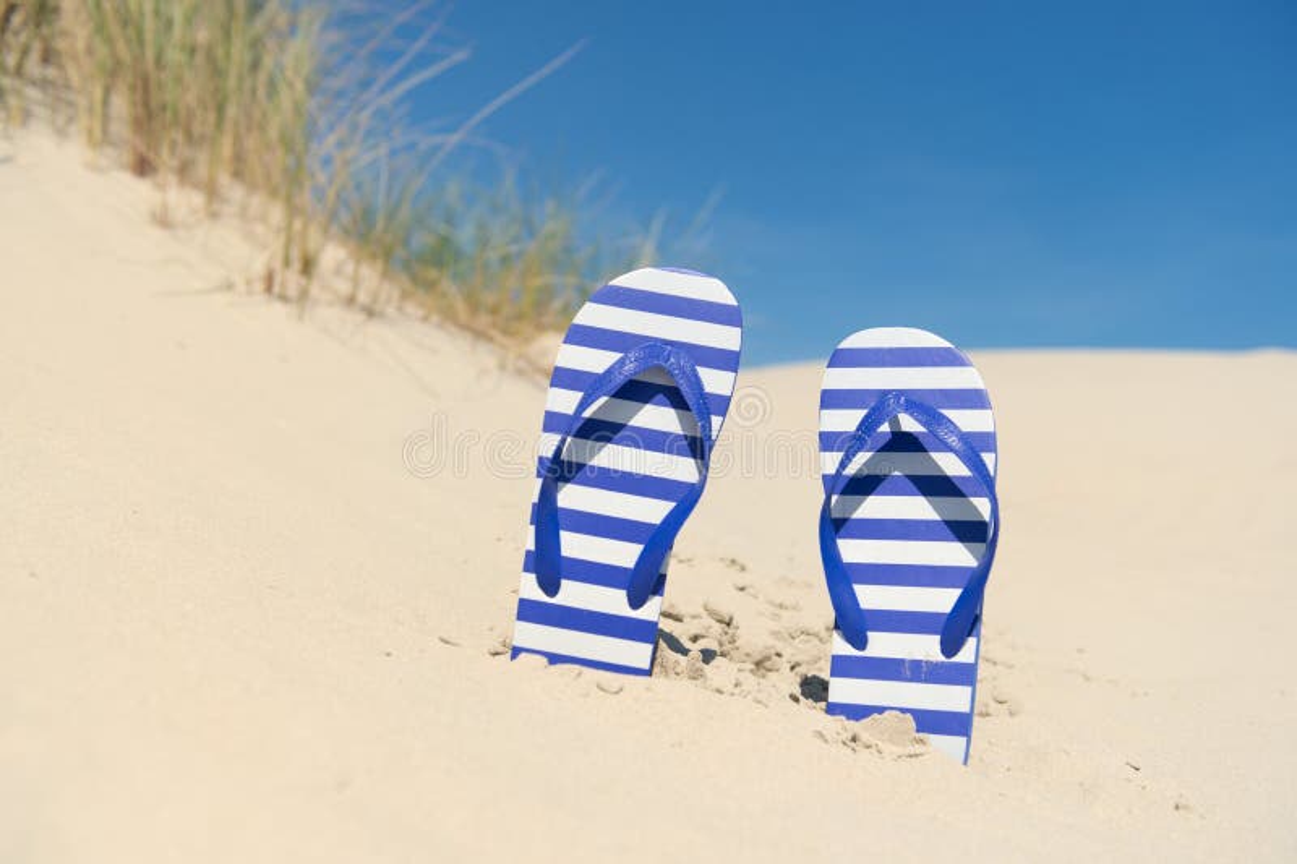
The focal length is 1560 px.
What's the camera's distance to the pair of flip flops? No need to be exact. The z-distance from the camera to the pair of flip flops is 35 in.
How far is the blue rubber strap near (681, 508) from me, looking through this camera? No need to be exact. From the viewpoint of this photo, the blue rubber strap near (681, 508) is 33 in away.
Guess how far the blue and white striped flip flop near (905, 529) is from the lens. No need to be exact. Along the camera's viewing axis, the blue and white striped flip flop near (905, 529) is 35 in out.
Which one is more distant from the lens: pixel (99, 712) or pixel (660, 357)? Comparing pixel (660, 357) and pixel (99, 712), the more distant object is pixel (660, 357).
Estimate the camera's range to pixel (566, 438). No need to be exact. Pixel (566, 438) appears at a camera distance of 33 in.
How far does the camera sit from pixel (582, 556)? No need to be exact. Seen from the camera, pixel (582, 556) lies at a depth of 34 in.
